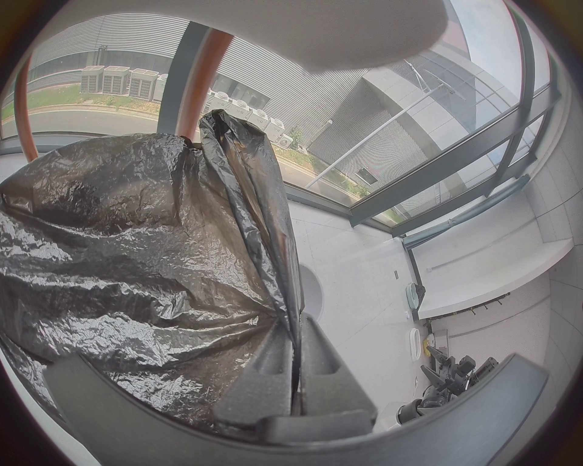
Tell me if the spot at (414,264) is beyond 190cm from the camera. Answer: yes
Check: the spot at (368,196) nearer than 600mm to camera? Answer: no
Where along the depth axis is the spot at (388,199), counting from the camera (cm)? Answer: approx. 114cm
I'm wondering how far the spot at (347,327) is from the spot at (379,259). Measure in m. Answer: approx. 0.96m
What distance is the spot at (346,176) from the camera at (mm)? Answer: approx. 994mm
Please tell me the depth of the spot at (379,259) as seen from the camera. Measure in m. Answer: approx. 1.54m
